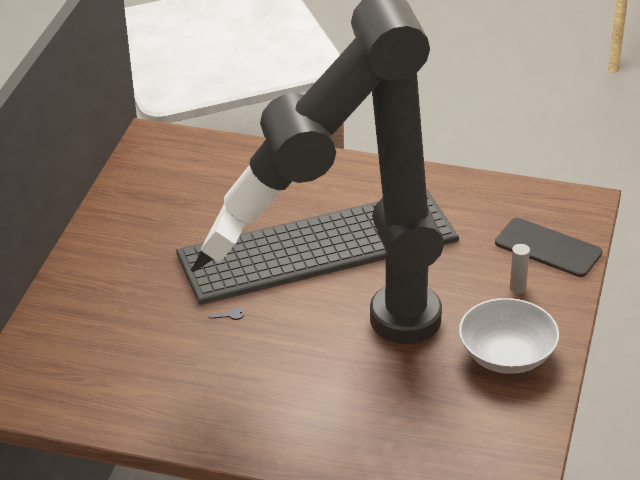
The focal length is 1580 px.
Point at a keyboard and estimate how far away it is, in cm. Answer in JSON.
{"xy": [295, 252], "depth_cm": 250.8}
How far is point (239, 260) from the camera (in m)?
2.497
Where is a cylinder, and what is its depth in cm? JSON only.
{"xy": [519, 268], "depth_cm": 241.7}
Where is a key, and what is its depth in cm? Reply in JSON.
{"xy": [231, 314], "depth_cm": 242.0}
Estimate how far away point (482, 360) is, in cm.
227.3
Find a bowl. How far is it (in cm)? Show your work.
Pixel: (508, 335)
Opposite edges: (460, 336), (558, 336)
Apparent span = 558 - 460 = 98 px
Actual span ≈ 14.3 cm
Distance = focal length * actual span / apparent span = 1580 * 14.3 / 98 = 230.6 cm
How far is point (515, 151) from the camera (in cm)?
377.8
